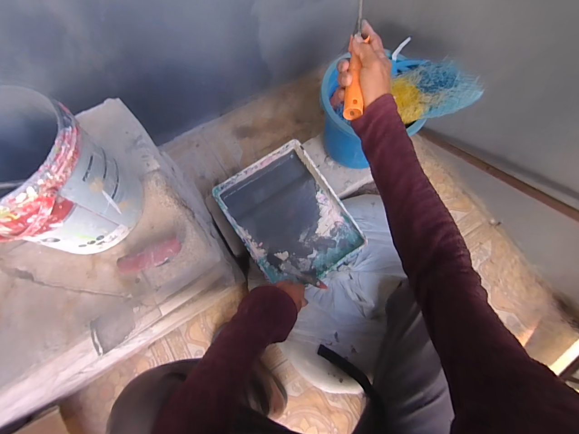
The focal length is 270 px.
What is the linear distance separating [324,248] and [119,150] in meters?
0.52

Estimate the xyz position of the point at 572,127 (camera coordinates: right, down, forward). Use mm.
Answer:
(646, -205, 624)

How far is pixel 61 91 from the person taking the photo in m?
0.66

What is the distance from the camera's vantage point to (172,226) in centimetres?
48.1

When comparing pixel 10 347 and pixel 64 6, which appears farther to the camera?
pixel 64 6

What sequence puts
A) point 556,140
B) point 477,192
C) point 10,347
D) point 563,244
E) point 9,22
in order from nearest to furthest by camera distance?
point 10,347 → point 9,22 → point 556,140 → point 563,244 → point 477,192

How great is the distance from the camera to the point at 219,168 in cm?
96.4

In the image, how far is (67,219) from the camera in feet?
1.18

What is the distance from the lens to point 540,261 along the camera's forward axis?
837 millimetres

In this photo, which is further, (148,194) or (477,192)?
(477,192)

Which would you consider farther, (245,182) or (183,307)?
(245,182)

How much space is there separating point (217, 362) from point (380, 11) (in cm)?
102.1

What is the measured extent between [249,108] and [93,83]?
0.50 m

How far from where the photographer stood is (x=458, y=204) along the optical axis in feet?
2.97

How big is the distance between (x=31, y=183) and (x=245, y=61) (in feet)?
2.48

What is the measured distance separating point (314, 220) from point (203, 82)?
558 mm

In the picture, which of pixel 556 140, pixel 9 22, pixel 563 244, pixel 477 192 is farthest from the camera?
pixel 477 192

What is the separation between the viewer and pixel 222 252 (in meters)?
0.72

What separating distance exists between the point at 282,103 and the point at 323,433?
1.05 metres

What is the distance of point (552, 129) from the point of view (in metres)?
0.66

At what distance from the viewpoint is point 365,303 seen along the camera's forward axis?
0.68 metres

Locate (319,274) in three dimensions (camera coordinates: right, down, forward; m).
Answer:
(0.079, 0.155, 0.731)

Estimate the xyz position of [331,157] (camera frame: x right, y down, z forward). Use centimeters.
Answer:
(12.4, -17.6, 80.8)
